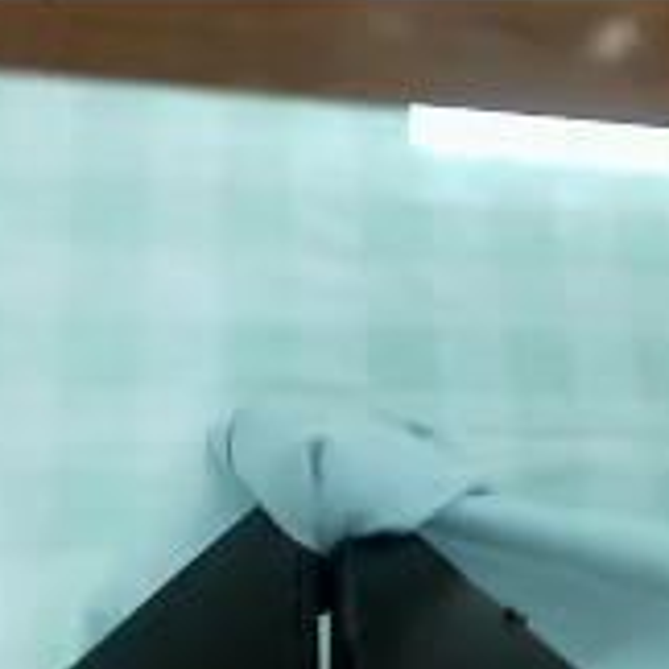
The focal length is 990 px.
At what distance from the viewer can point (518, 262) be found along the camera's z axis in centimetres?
54.1

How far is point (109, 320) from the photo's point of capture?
47.1 cm

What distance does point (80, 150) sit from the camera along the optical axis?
0.496 meters

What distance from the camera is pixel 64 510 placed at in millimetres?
436

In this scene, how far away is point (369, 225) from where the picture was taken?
0.525 meters

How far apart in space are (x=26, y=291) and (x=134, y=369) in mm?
62

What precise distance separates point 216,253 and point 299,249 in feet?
0.142

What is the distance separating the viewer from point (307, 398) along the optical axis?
0.483 meters

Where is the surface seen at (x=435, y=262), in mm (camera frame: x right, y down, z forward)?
(54, -38, 528)

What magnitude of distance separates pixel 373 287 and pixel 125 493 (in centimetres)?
16.5

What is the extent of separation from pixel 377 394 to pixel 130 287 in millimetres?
132

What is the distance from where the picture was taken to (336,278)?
511 millimetres

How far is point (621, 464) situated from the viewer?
514 millimetres

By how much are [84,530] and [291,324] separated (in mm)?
141

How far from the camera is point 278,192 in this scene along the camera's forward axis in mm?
516

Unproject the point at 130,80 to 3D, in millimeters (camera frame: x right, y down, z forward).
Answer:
(-105, -131, 515)

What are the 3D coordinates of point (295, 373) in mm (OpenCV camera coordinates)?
(-19, 19, 487)

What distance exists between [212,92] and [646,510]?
313mm
